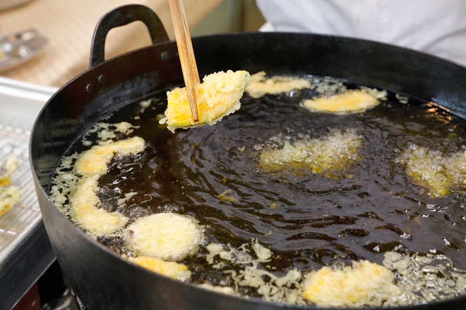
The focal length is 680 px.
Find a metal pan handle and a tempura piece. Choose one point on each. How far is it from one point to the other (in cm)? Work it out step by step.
Metal pan handle: pixel (122, 20), depth: about 69.4 cm
Tempura piece: pixel (315, 153), depth: about 65.7 cm
Gap across the image: about 23.5 cm
Depth gap = 69.4 - 65.7 = 3.7 cm
Total distance = sqrt(gap across the image^2 + depth gap^2) = sqrt(23.5^2 + 3.7^2) = 23.8 cm
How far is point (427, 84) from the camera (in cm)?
74.4
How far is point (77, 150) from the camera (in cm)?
65.8
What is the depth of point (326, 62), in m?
0.782
